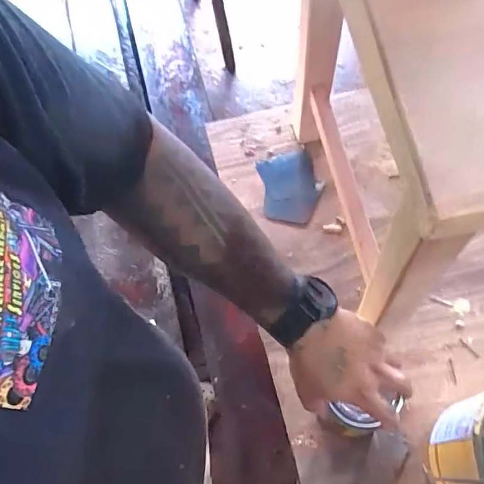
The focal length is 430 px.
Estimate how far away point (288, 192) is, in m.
0.790
